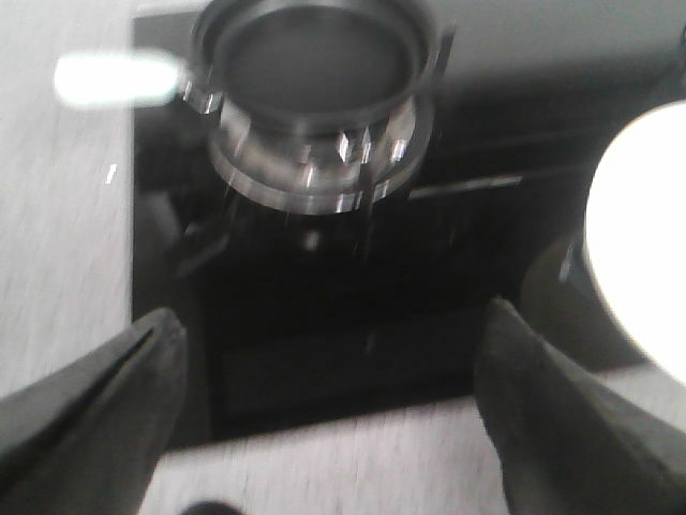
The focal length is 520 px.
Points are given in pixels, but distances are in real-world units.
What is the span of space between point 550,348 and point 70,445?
0.242 ft

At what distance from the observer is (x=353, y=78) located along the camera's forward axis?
347 millimetres

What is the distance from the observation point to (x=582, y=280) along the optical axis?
13.71 inches

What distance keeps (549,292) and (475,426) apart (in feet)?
0.334

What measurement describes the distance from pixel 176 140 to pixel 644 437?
1.304ft

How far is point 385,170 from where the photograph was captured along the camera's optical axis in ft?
1.266

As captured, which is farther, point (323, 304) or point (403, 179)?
point (403, 179)

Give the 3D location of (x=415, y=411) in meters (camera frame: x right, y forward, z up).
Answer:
(0.041, 0.305, -0.103)

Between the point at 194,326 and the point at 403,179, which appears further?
the point at 403,179

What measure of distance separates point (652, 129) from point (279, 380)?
274mm

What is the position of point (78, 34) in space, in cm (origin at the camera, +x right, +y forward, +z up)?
(-24.0, 48.1, 18.0)

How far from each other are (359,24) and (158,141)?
0.584ft

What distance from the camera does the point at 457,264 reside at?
1.162 feet

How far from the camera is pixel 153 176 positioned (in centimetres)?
39.4

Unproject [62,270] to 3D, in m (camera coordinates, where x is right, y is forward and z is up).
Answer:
(-0.187, 0.352, -0.025)

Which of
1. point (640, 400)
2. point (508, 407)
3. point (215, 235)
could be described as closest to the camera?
point (508, 407)

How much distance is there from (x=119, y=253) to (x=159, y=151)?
0.091m

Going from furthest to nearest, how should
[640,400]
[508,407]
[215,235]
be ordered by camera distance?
[215,235] > [640,400] > [508,407]

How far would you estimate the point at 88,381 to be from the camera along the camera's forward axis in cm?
7.6

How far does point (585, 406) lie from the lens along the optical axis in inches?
3.01

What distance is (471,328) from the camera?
0.330 m

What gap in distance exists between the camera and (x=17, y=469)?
0.201 ft
